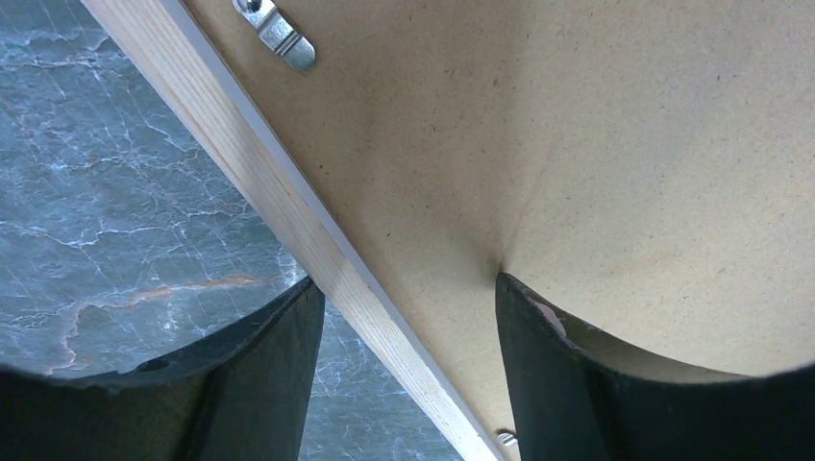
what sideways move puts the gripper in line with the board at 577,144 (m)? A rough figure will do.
0.05 metres right
